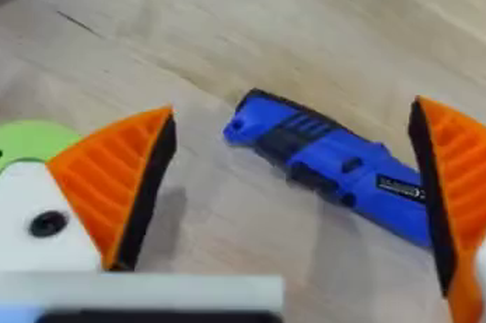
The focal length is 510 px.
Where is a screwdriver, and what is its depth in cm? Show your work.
Pixel: (331, 165)
Edges: (323, 196), (356, 134)
Size in pixels = sqrt((356 - 323)^2 + (196 - 134)^2) = 70 px
Actual size: about 4.9 cm
Depth = focal length * actual size / size in pixels = 510 * 4.9 / 70 = 35.7 cm
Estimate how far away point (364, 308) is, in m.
0.36
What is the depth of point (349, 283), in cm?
36.3
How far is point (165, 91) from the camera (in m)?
0.38
